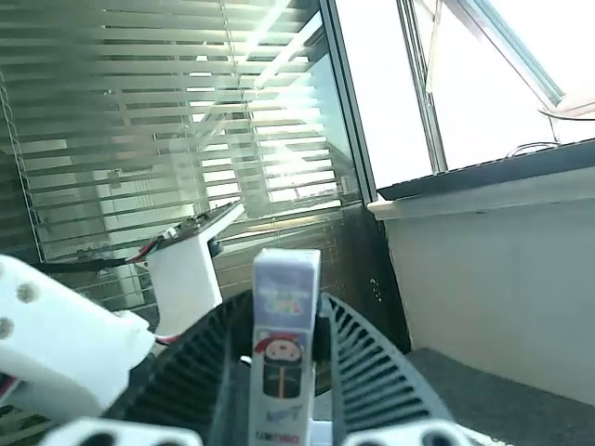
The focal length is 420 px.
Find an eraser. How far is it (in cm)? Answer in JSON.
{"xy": [285, 335], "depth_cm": 11.2}
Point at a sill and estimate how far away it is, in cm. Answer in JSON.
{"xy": [484, 176], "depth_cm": 49.3}
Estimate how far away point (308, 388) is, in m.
0.12
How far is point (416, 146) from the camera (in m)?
0.81
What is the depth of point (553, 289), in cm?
49.1
